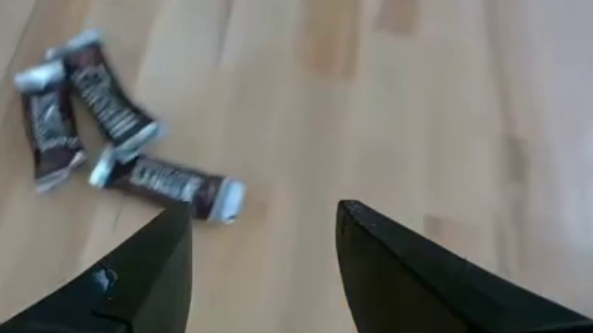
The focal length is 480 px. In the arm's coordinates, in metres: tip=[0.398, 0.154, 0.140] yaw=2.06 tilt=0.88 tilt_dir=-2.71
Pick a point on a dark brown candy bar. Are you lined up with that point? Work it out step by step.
Dark brown candy bar: at (150, 178)
Spot straight below the gripper: (232, 328)
Error right in the picture ≈ -0.044 m
Error up in the picture ≈ 0.070 m
Picture right, in the arm's axes = (cos(yaw), sin(yaw)) = (cos(2.06), sin(2.06)) = (-0.470, 0.883)
Picture up, in the arm's axes = (-sin(yaw), cos(yaw)) = (-0.883, -0.470)
Move = error right * picture right + error up * picture up = -0.044 * (-0.470, 0.883) + 0.070 * (-0.883, -0.470) = (-0.041, -0.072) m
Goal = tip + move = (0.398, 0.154) + (-0.041, -0.072) = (0.357, 0.082) m
Length of the move = sqrt((-0.041)^2 + (-0.072)^2) = 0.083 m
Lined up (within 0.02 m)? 0.083 >= 0.02, so no
